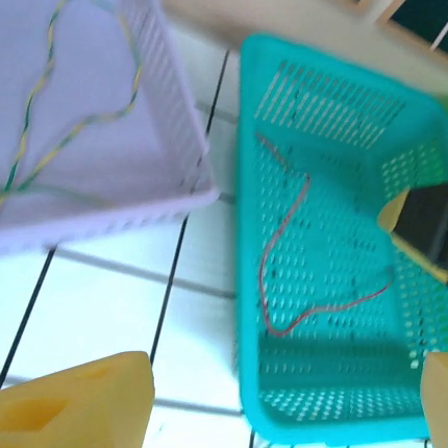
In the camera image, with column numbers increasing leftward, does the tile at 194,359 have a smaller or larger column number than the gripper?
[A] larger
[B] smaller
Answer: [A] larger
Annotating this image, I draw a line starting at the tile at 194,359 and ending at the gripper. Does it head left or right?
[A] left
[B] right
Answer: [B] right
